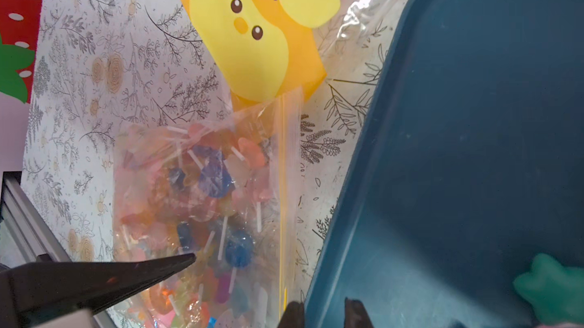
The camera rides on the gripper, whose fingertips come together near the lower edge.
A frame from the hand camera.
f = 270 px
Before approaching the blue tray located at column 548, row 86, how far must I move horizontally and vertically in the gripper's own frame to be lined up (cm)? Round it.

It's 9 cm right and 6 cm up.

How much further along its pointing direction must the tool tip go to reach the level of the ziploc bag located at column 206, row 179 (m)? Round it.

It's 0.11 m.

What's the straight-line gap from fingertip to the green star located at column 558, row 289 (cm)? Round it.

Estimated at 9 cm.

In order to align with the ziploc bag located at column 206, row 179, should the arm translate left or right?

The answer is left.

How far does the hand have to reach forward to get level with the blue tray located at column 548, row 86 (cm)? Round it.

Roughly 5 cm ahead of the tips.

